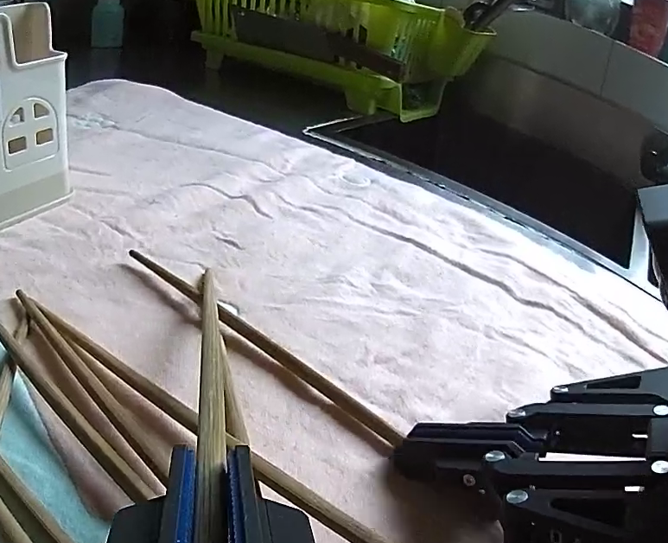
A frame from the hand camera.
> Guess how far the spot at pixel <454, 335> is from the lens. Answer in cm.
30.5
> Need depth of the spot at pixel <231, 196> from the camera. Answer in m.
0.397
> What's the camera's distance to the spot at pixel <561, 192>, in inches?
26.9
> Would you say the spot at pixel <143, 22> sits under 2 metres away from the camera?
yes
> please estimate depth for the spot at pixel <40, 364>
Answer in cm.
21.3
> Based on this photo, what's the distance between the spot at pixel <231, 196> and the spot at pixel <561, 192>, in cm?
48.8
